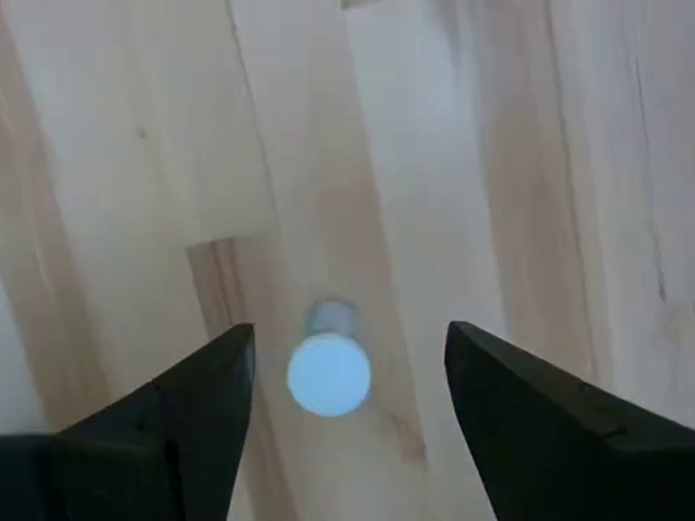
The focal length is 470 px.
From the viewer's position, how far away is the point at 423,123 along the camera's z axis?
19.6cm

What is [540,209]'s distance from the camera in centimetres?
20.2

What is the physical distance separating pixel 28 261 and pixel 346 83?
0.541 ft

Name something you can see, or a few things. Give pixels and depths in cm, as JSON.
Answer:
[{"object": "small white-capped bottle", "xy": [330, 375], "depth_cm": 15.1}]

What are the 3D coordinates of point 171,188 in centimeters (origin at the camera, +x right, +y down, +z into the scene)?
(-7.7, -3.1, 19.9)

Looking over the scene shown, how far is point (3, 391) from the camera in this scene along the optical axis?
21.5cm

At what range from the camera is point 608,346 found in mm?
212

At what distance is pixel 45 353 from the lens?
21.1 cm

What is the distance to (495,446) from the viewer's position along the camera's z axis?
0.280ft

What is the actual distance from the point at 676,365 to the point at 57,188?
284mm

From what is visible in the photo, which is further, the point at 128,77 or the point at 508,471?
the point at 128,77

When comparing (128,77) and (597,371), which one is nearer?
(128,77)

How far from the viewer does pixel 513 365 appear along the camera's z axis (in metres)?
0.083

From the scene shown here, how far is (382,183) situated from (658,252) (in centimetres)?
11.9

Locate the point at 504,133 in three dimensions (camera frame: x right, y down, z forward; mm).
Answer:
(64, -52, 197)

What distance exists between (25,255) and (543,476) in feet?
0.736

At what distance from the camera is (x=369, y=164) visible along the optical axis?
0.651 ft
